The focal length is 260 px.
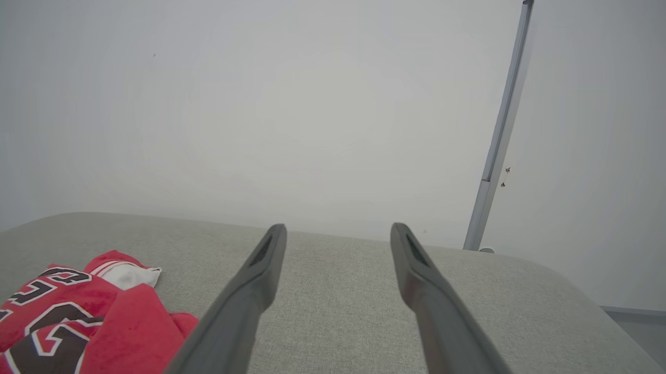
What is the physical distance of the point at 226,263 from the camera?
1.265 feet

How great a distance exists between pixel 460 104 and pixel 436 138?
3.40 inches

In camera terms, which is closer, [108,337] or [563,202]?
[108,337]

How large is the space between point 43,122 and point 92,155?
16.5cm

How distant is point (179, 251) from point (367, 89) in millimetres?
477

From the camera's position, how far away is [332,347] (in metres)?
0.263

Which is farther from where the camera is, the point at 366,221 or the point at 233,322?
the point at 366,221

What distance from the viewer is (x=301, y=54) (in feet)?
1.812

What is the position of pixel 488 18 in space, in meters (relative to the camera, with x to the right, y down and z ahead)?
(0.311, -0.335, 0.500)

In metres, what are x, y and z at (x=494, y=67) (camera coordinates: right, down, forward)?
(0.336, -0.246, 0.525)

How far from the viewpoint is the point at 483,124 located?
1.840 feet

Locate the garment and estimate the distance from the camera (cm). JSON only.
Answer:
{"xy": [78, 322], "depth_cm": 20.4}

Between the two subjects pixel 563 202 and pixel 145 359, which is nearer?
pixel 145 359

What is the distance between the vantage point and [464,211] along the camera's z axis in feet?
2.054

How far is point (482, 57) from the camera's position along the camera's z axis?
0.522m

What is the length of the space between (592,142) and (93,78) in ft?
3.894

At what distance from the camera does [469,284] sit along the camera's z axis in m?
0.375

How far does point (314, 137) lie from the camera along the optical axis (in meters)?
0.605
